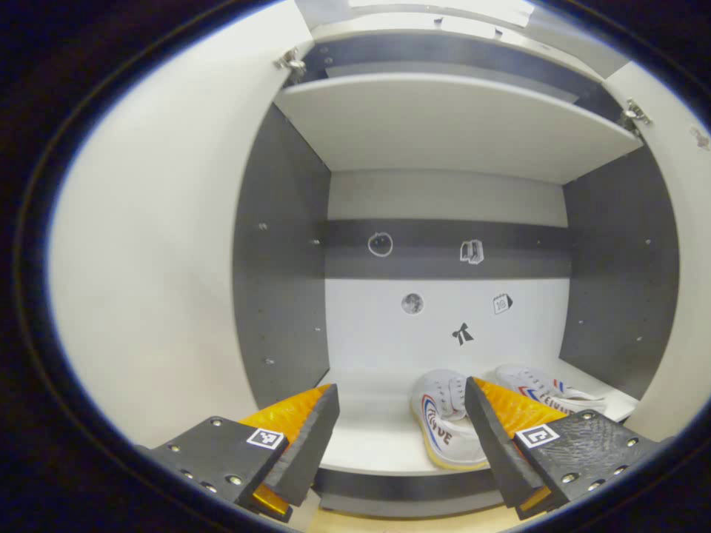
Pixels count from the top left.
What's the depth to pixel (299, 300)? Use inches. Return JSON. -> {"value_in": 13.4}
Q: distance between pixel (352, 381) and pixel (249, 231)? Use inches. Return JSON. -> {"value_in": 14.0}
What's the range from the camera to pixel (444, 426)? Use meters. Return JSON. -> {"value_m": 0.174}
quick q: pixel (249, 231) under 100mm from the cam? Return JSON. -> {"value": false}
